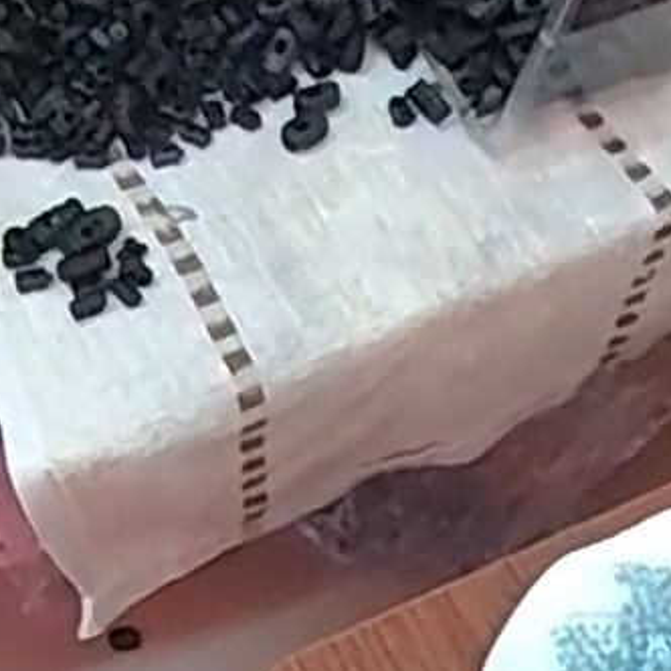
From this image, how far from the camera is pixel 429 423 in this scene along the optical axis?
0.63 m

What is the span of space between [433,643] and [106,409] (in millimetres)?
160

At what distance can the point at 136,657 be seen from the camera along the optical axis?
97.1cm

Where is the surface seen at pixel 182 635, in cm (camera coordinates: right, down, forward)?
(-11.2, 22.0, 97.5)

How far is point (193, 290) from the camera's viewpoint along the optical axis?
55.4 centimetres

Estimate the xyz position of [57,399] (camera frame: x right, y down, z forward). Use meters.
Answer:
(-0.111, 0.025, 0.524)

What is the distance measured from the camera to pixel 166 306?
54.8 cm

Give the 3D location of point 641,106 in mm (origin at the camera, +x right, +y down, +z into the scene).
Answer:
(137, -104, 616)

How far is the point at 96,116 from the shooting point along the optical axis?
59.1 cm

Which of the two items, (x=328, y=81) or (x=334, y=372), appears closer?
(x=334, y=372)

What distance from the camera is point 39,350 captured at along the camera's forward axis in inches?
20.95

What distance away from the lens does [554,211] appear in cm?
57.8

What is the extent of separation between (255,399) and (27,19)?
221 millimetres

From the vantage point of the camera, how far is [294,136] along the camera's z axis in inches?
23.44

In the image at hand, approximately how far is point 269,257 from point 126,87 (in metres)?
0.11

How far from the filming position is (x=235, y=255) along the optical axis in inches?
22.08

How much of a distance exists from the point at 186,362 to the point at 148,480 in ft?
0.17

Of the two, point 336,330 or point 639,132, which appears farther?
point 639,132

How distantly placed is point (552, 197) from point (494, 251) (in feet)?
0.13

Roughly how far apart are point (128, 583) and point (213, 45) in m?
0.25
